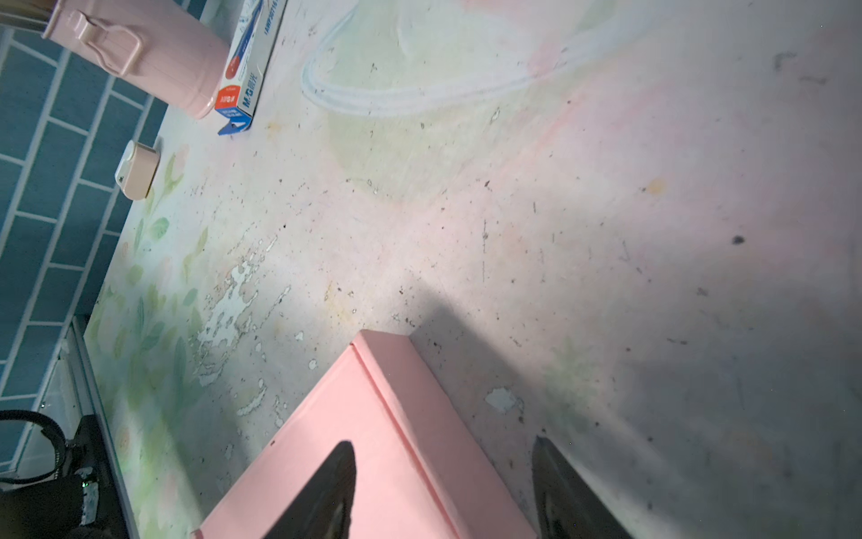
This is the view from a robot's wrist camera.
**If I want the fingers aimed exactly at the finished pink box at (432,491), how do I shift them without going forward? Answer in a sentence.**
You'd go 0.1 cm to the left and 1.9 cm down.

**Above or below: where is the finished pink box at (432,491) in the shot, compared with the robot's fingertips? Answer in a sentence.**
The finished pink box at (432,491) appears below the robot's fingertips in the shot.

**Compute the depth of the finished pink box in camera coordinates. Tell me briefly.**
Roughly 10.4 cm from the viewpoint.

